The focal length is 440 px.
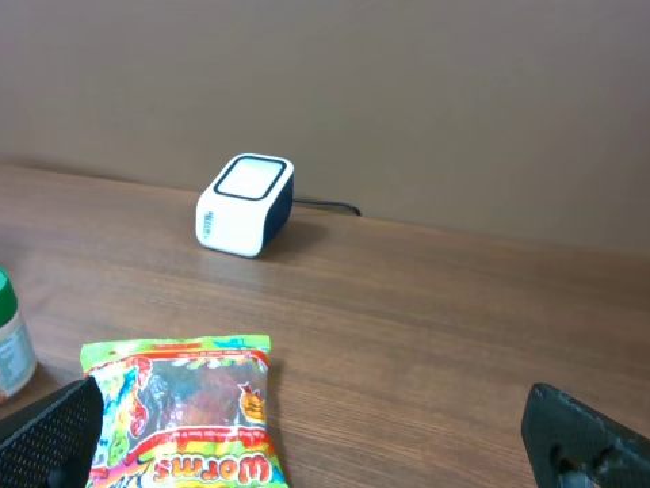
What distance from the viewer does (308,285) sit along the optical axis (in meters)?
0.465

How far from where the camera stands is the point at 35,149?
731 mm

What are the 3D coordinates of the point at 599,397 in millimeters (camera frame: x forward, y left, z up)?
(348, -215, -120)

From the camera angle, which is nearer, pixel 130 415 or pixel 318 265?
pixel 130 415

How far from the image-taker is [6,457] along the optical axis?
0.214 ft

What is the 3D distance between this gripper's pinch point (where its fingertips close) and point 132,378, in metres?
0.242

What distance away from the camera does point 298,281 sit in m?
0.472

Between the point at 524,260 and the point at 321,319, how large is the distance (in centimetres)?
28.2

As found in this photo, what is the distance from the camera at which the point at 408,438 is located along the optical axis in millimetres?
302

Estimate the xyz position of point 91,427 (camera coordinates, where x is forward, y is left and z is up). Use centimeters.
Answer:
(9.0, 4.9, -3.8)

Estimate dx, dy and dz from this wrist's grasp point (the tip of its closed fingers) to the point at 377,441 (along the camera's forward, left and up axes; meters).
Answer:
(0.204, -0.038, -0.099)

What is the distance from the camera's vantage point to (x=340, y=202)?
0.638m

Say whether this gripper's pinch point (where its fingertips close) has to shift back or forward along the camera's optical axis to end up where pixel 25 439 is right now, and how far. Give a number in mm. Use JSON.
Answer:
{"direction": "back", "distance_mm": 26}

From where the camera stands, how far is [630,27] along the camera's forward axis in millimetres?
462

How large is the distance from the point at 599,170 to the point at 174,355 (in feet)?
1.700

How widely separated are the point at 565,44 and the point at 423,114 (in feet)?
0.545

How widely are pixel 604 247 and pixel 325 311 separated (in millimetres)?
393

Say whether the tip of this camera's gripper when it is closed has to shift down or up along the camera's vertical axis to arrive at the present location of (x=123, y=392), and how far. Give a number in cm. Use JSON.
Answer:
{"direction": "down", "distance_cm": 6.4}

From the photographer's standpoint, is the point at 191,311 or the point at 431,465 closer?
the point at 431,465

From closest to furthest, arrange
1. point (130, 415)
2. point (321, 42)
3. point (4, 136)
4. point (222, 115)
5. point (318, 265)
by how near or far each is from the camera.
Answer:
point (130, 415), point (318, 265), point (321, 42), point (222, 115), point (4, 136)

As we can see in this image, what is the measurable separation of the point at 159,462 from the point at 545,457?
21.7 centimetres

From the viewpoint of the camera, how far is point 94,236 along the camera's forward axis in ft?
1.760

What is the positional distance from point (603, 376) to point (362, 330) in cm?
20.3

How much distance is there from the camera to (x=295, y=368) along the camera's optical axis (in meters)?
0.356

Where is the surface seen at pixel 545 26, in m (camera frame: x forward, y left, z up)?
(0.479, -0.239, 0.236)

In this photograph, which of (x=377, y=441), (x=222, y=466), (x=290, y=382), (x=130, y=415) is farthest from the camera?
(x=290, y=382)
